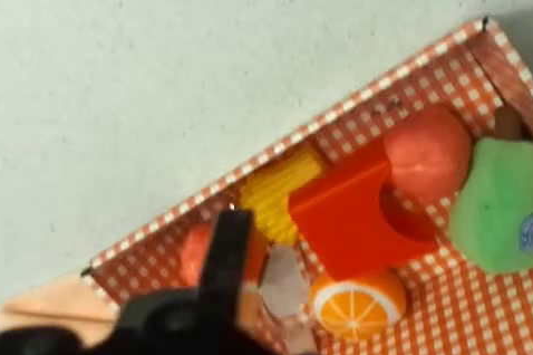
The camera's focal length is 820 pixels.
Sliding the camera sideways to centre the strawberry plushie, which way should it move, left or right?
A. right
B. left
A.
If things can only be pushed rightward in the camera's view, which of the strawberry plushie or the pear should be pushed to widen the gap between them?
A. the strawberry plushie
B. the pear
B.
